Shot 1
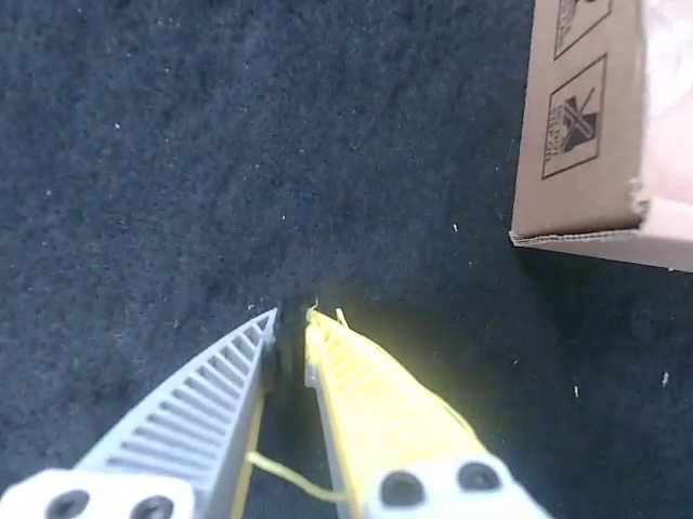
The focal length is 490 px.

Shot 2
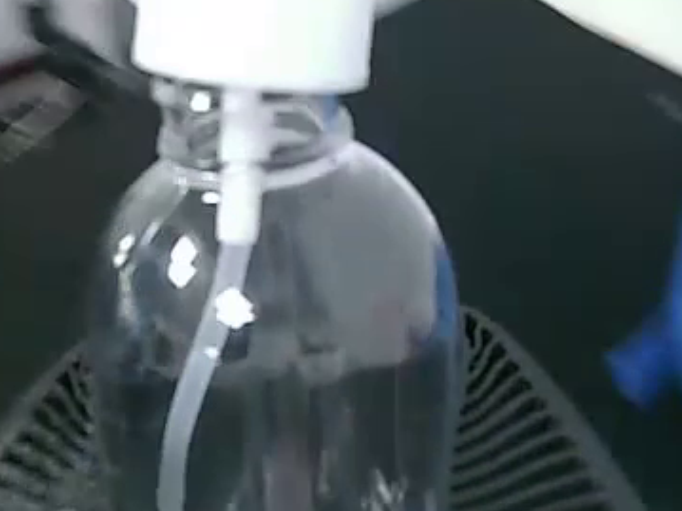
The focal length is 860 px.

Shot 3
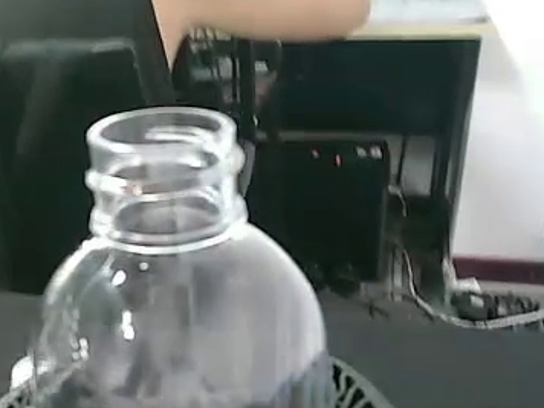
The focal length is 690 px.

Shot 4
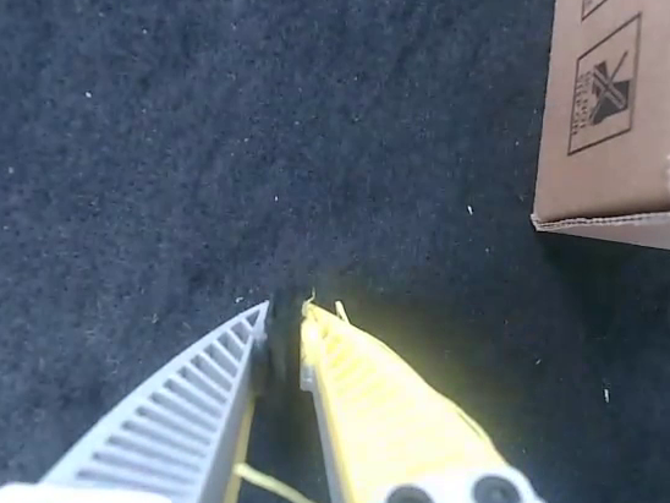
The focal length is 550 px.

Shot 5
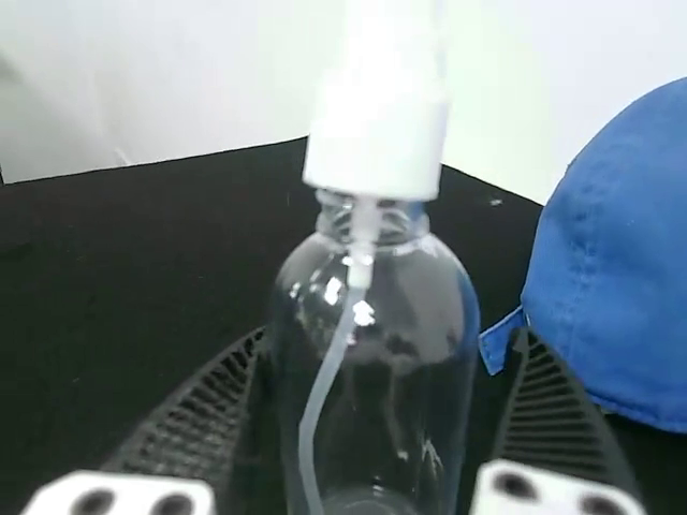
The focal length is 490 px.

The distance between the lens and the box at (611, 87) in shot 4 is 4.5in.
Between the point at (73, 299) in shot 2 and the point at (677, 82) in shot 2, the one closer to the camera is the point at (73, 299) in shot 2.
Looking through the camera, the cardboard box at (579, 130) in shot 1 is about 4.4in away.
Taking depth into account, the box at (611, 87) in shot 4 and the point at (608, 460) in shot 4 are 3.6in apart.
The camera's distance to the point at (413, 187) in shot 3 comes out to 72.3in.
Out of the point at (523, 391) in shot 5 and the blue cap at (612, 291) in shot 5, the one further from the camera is the blue cap at (612, 291) in shot 5.
